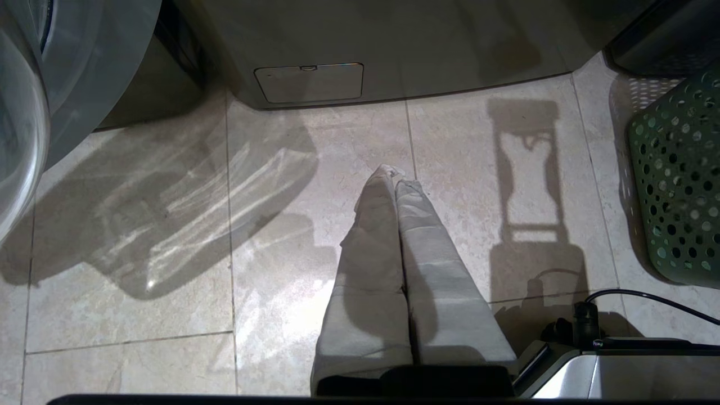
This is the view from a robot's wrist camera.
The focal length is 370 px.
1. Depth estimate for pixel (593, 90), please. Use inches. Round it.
The depth is 28 in.
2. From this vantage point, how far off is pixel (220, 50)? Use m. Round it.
About 0.49 m.
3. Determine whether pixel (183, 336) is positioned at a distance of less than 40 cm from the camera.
no
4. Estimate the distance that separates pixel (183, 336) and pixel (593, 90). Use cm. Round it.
Estimated: 86 cm.
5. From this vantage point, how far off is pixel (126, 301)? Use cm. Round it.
Approximately 60 cm.
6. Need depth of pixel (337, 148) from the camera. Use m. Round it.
Roughly 0.66 m from the viewpoint.
